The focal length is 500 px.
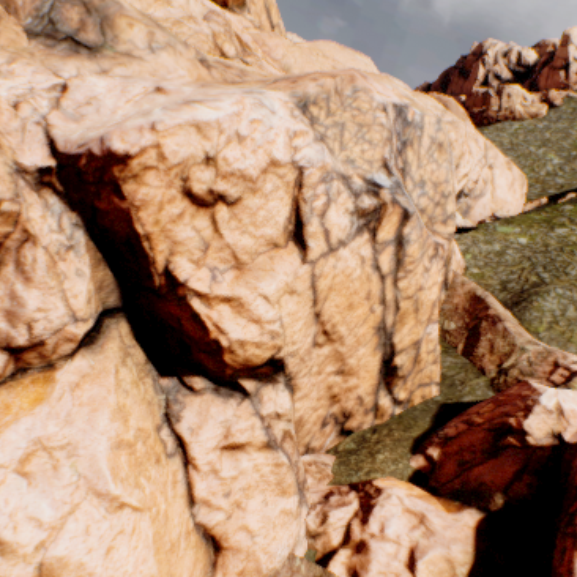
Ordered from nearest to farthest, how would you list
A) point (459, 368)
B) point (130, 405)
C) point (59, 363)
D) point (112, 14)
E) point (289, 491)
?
point (59, 363), point (130, 405), point (289, 491), point (112, 14), point (459, 368)

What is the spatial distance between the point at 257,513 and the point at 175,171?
11.9m

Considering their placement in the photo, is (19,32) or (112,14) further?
(112,14)

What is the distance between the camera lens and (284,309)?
714 inches

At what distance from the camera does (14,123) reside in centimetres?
1789

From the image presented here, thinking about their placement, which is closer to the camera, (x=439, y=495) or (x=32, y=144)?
(x=32, y=144)

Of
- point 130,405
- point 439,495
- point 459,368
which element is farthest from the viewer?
point 459,368

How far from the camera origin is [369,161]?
20.9 m

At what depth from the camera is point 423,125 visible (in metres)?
23.9

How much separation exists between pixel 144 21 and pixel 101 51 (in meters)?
2.97

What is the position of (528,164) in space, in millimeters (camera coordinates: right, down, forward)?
(30073, -14960, 65065)

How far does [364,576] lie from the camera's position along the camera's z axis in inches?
656

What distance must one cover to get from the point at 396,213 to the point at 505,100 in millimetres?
73962

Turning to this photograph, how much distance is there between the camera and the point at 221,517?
1698 centimetres

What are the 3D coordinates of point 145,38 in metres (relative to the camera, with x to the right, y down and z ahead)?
(-6.38, -11.00, 24.91)

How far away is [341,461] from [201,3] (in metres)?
28.9

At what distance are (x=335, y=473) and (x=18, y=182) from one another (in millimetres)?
16423

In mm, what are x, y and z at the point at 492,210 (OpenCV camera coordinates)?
(18106, -6603, 45607)

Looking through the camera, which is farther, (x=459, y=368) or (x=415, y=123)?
(x=459, y=368)

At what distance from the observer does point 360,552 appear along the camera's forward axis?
1739 cm

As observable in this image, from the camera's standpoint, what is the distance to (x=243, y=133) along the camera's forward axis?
685 inches

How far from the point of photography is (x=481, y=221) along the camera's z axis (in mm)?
44532

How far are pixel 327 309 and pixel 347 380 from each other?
14.2 feet
